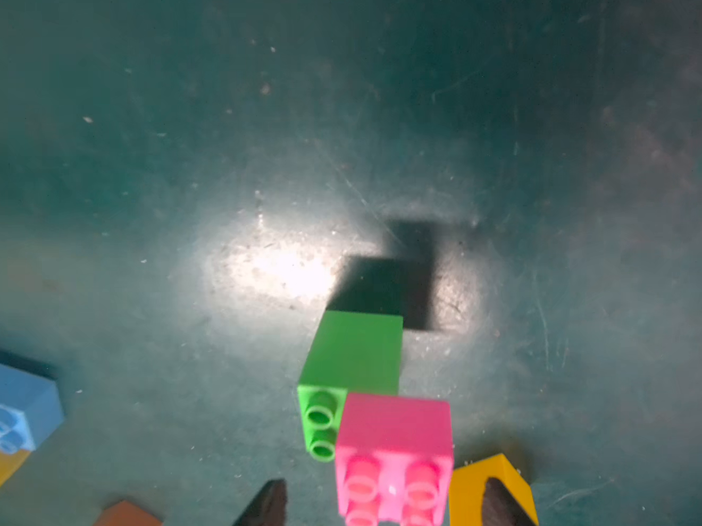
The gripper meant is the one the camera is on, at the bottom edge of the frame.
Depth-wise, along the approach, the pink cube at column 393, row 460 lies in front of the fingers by 5 millimetres.
